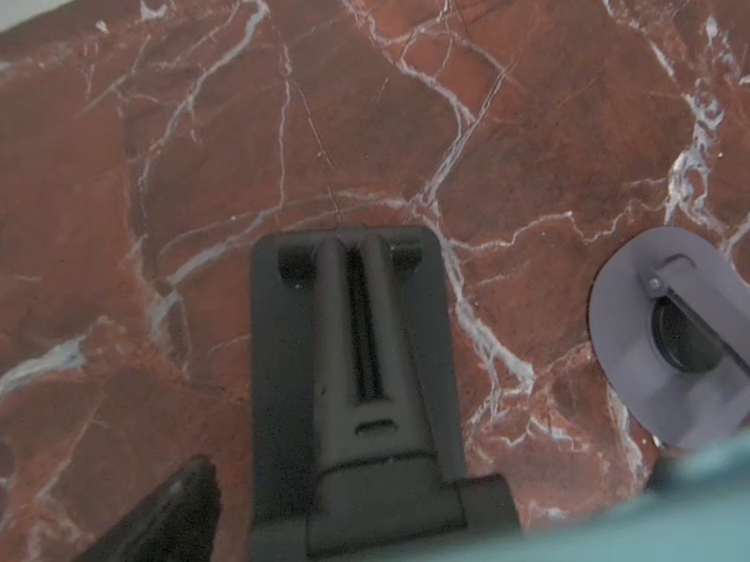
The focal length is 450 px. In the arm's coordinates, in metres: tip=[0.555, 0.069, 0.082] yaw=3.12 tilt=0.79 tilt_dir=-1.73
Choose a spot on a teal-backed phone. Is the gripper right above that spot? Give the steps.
Teal-backed phone: at (700, 524)
Spot straight below the gripper: (395, 438)
Gap right in the image: about 0.032 m
Gap up in the image: about 0.002 m
Image right, in the arm's axes = (cos(yaw), sin(yaw)) = (cos(3.12), sin(3.12)) = (-1.000, 0.022)
Image up, in the arm's axes = (-sin(yaw), cos(yaw)) = (-0.022, -1.000)
Move = gap right * image right + gap up * image up = 0.032 * (-1.000, 0.022) + 0.002 * (-0.022, -1.000) = (-0.032, -0.001) m
Target = tip + move = (0.555, 0.069) + (-0.032, -0.001) = (0.523, 0.068) m
Distance to move = sqrt((-0.032)^2 + (-0.001)^2) = 0.032 m
Lined up (within 0.02 m)? 0.032 >= 0.02, so no
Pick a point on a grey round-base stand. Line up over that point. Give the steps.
Grey round-base stand: at (665, 350)
Spot straight below the gripper: (395, 438)
Gap right in the image: about 0.112 m
Gap up in the image: about 0.028 m
Image right, in the arm's axes = (cos(yaw), sin(yaw)) = (cos(3.12), sin(3.12)) = (-1.000, 0.022)
Image up, in the arm's axes = (-sin(yaw), cos(yaw)) = (-0.022, -1.000)
Move = gap right * image right + gap up * image up = 0.112 * (-1.000, 0.022) + 0.028 * (-0.022, -1.000) = (-0.113, -0.026) m
Target = tip + move = (0.555, 0.069) + (-0.113, -0.026) = (0.442, 0.043) m
Distance to move = sqrt((-0.113)^2 + (-0.026)^2) = 0.116 m
Already lined up (within 0.02 m)? 0.116 >= 0.02, so no
